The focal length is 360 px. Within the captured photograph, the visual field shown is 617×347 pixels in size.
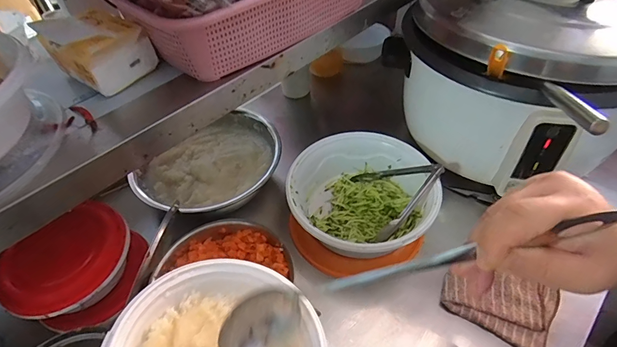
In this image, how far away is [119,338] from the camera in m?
0.275

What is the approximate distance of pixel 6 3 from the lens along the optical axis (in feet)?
5.059

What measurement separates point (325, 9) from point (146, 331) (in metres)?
0.492

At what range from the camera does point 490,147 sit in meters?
0.607

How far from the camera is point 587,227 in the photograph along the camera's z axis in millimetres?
201

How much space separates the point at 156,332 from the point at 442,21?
56.4 cm

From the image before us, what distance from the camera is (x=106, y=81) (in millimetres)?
455

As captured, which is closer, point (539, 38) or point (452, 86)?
point (539, 38)

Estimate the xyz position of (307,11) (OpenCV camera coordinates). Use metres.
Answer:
(-0.002, -0.238, 0.534)

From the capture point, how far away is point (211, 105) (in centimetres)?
48.7

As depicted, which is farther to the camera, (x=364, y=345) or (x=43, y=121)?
(x=364, y=345)

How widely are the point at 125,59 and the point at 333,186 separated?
1.328ft

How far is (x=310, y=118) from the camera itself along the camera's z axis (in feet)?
3.367

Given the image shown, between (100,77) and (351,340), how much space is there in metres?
0.488

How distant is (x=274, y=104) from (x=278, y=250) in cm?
54.5

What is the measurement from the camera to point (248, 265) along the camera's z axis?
345mm

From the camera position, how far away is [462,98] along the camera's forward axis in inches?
22.11

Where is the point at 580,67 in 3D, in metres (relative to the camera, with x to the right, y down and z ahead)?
(0.347, -0.135, 0.463)

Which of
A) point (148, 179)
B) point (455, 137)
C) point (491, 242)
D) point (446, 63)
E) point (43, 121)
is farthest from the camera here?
point (148, 179)

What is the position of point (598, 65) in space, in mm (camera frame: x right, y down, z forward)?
(367, -136, 460)

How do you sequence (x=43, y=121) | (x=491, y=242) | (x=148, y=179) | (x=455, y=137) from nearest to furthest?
1. (x=491, y=242)
2. (x=43, y=121)
3. (x=455, y=137)
4. (x=148, y=179)

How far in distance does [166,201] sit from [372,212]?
371mm

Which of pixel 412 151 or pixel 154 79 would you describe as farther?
pixel 412 151
